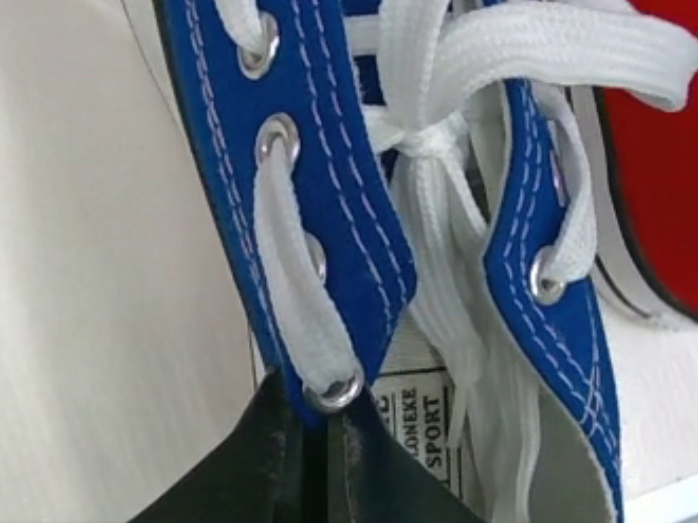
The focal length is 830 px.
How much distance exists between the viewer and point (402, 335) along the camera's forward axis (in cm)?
14.3

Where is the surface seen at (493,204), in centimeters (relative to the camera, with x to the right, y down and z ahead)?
(2.4, -0.9, 13.8)

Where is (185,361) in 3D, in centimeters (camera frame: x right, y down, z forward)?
(-4.6, 2.8, 23.0)

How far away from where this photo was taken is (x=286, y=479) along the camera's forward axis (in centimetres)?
9.2

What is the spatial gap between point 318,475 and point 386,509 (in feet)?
0.07

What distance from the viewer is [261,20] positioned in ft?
0.39

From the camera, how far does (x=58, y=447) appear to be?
221 millimetres

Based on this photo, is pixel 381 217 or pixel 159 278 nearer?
pixel 381 217

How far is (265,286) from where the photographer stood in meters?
0.12

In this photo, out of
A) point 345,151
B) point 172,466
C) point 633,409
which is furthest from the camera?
point 633,409

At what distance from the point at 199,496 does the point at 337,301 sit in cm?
4.1

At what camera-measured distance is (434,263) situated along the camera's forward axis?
0.448 feet

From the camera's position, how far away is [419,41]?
12.2cm

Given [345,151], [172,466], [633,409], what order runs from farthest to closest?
[633,409] > [172,466] > [345,151]

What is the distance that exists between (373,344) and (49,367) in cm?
13.3

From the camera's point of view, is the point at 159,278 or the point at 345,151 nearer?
the point at 345,151

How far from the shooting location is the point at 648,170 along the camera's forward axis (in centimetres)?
21.9

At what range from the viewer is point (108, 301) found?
227 mm

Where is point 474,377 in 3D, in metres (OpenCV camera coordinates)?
(0.022, 0.021, 0.146)

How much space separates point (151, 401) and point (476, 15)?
0.484ft

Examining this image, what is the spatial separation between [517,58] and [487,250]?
0.03m

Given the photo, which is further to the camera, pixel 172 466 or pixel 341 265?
pixel 172 466

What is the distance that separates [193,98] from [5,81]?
12.8cm
